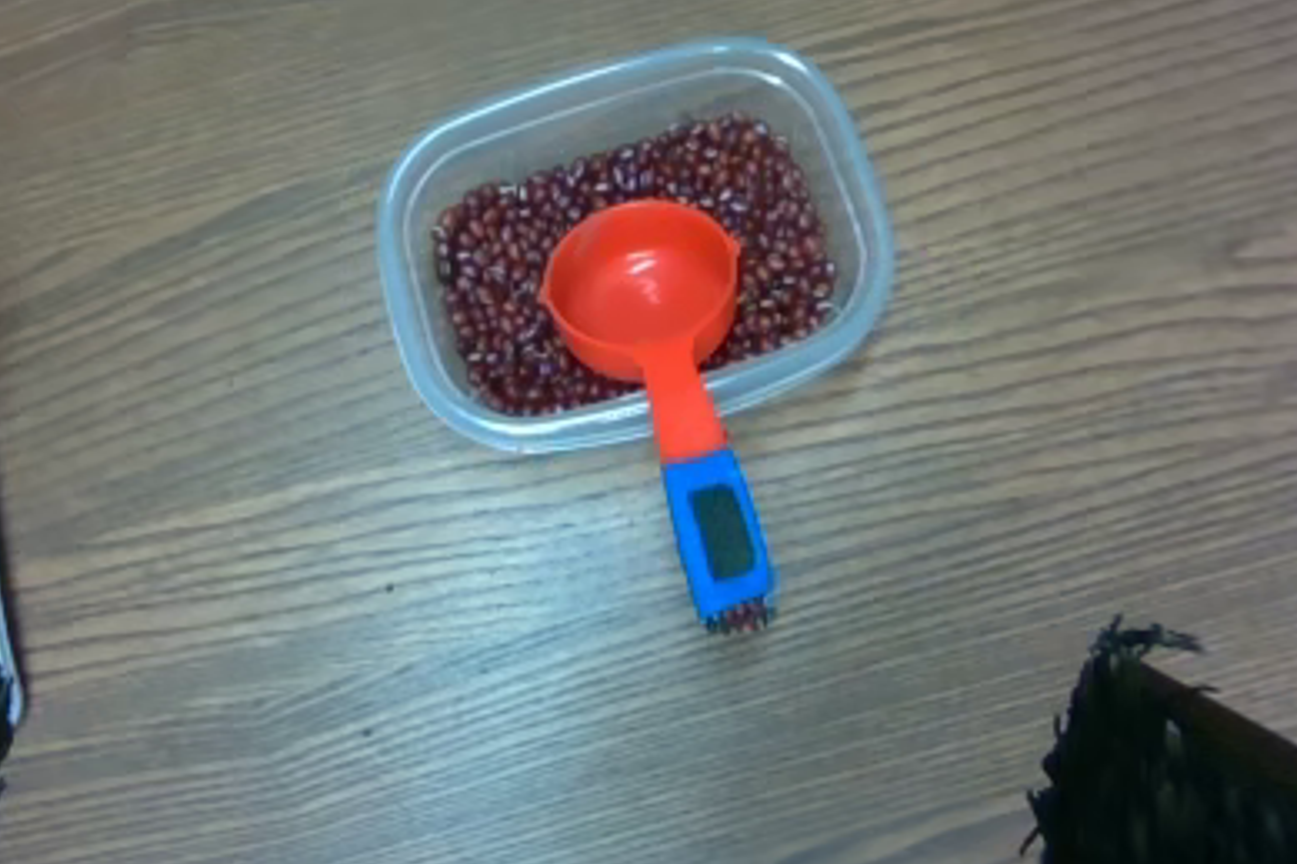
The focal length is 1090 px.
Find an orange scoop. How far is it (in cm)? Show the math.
Pixel: (638, 291)
Edge pixels: (559, 324), (725, 336)
Size in the image = √((725 - 559)² + (336 - 324)²) = 166 px
Real size ≈ 5.8 cm
Distance = focal length · real size / size in the image = 1090 · 5.8 / 166 = 38.1 cm
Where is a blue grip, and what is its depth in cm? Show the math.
Pixel: (721, 538)
Edge pixels: (680, 554), (760, 532)
Size in the image = √((760 - 680)² + (554 - 532)²) = 83 px
Real size ≈ 2.3 cm
Distance = focal length · real size / size in the image = 1090 · 2.3 / 83 = 30.2 cm
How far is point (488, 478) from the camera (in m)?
0.41
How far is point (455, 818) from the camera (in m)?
0.38
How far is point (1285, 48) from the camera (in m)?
0.41
